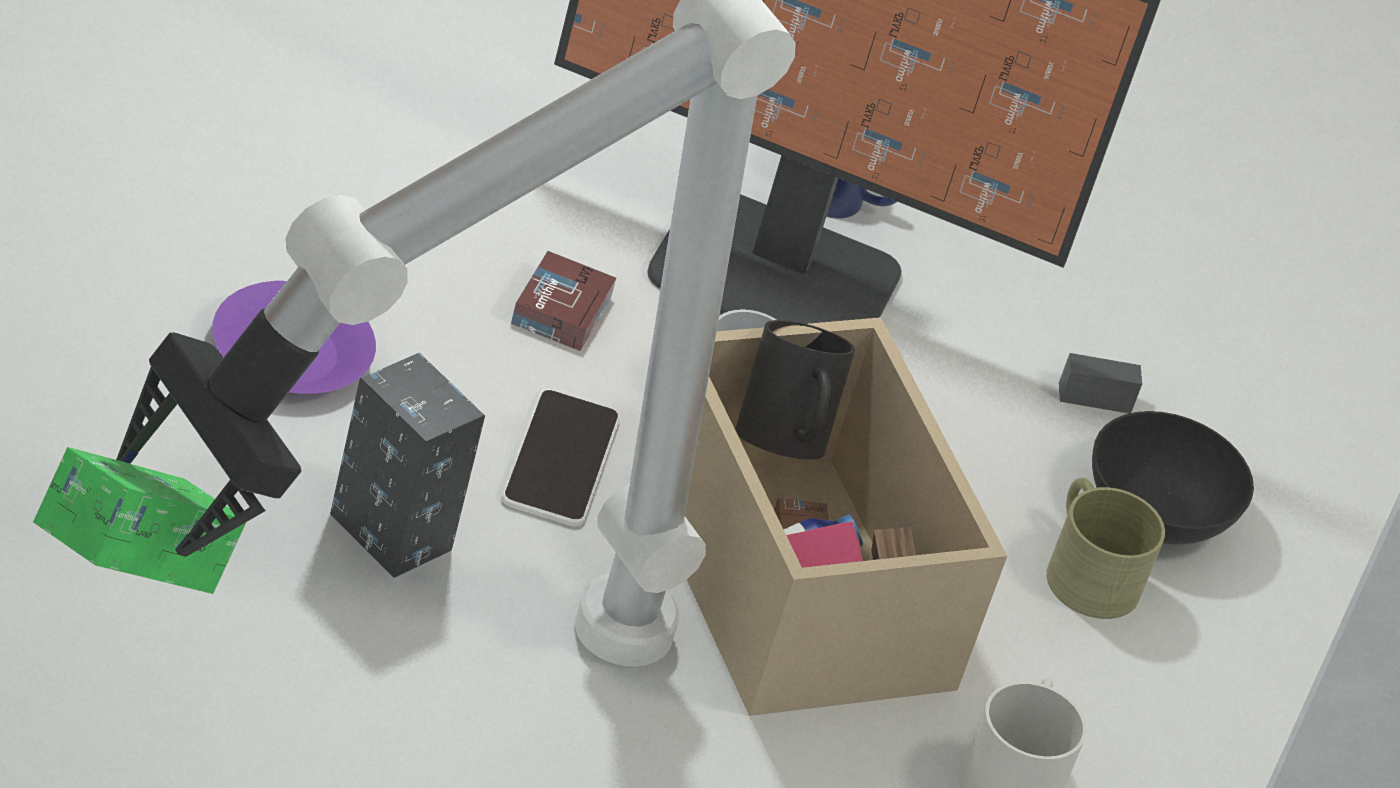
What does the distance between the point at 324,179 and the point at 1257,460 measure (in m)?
0.93

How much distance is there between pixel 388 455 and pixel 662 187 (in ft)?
2.06

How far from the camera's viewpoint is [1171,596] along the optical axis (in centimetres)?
394.5

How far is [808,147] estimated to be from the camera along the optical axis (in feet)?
13.27

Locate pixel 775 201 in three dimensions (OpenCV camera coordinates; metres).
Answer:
(0.072, -0.183, 4.109)

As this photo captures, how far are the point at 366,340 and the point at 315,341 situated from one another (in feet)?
2.31

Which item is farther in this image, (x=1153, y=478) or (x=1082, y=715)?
(x=1153, y=478)

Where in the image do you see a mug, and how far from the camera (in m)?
(1104, 551), 3.851 m

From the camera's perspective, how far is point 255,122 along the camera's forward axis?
4.16 meters

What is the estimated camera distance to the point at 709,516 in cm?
376.5

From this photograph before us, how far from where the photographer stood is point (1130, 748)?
12.437ft

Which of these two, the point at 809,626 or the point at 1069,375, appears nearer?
the point at 809,626

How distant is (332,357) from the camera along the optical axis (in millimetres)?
3932

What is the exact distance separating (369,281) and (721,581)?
65.8 cm

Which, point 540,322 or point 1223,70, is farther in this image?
point 1223,70

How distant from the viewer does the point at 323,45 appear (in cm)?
426.4

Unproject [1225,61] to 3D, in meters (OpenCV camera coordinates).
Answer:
(0.555, -0.351, 4.568)

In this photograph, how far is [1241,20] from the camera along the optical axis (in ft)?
15.18
